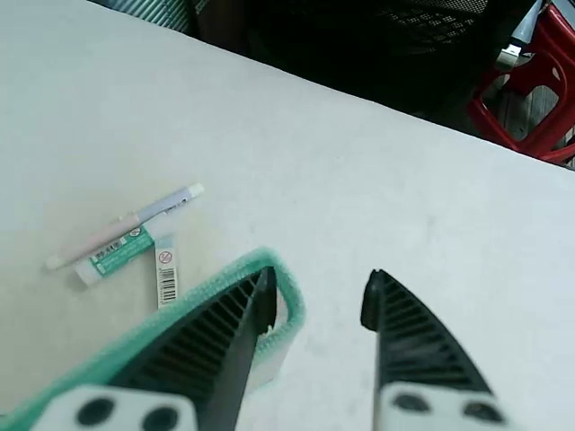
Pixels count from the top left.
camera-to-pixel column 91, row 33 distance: 45 centimeters.
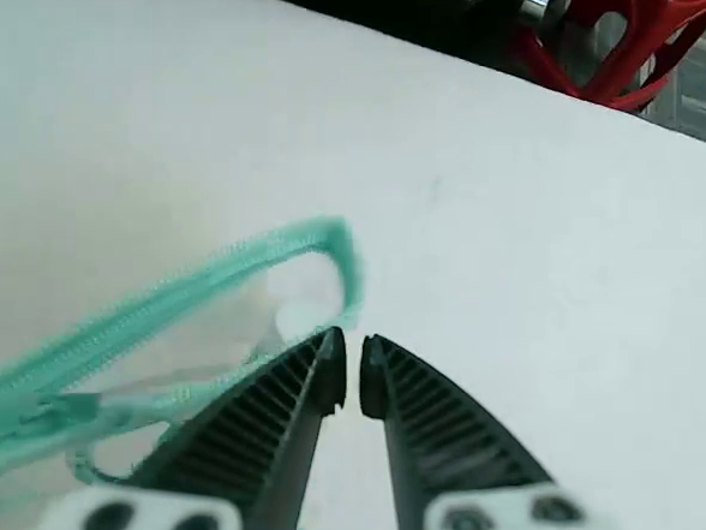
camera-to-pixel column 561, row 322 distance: 38 centimeters.
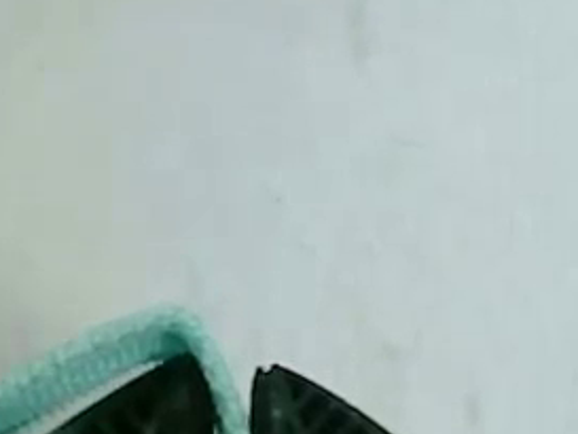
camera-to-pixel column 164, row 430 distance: 12 centimeters.
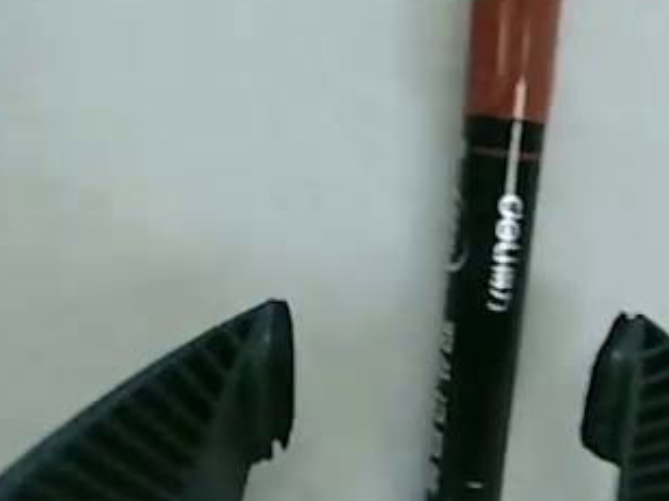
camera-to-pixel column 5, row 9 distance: 17 centimeters.
